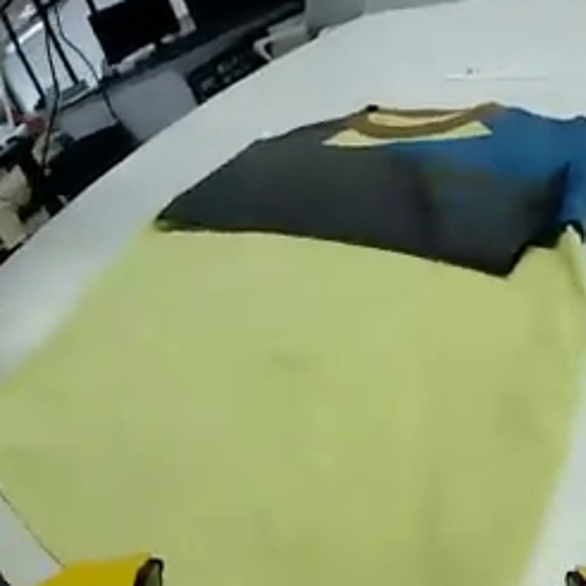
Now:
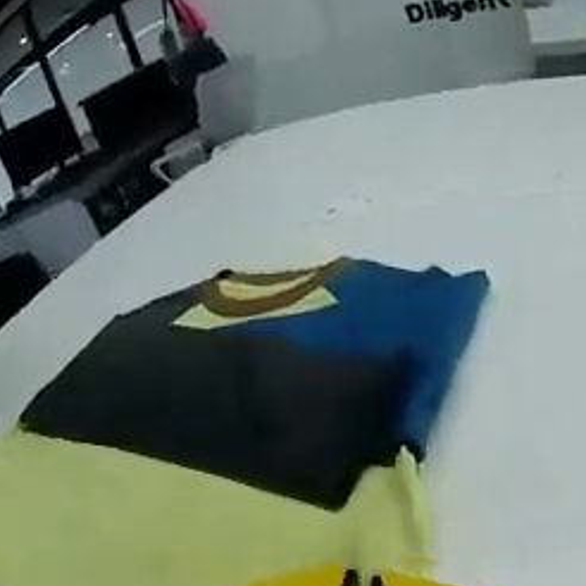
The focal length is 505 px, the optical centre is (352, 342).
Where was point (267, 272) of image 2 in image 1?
[415, 110]
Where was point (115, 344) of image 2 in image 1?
[263, 158]
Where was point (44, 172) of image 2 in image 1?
[138, 49]
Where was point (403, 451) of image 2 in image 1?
[569, 231]
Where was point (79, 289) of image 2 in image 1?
[214, 121]
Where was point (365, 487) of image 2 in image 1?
[536, 260]
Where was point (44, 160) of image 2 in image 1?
[138, 38]
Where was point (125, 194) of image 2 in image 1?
[225, 70]
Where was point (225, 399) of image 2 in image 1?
[389, 195]
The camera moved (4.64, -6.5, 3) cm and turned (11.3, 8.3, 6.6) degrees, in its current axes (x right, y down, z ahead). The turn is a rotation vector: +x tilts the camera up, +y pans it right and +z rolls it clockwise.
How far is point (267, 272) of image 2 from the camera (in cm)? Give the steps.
Same point in image 1: (415, 110)
Lens distortion: too large to triangulate
Depth by eye ≈ 42.7 cm
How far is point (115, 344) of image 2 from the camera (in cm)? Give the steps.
Same point in image 1: (263, 158)
Lens distortion: too large to triangulate
Depth by eye ≈ 40.4 cm
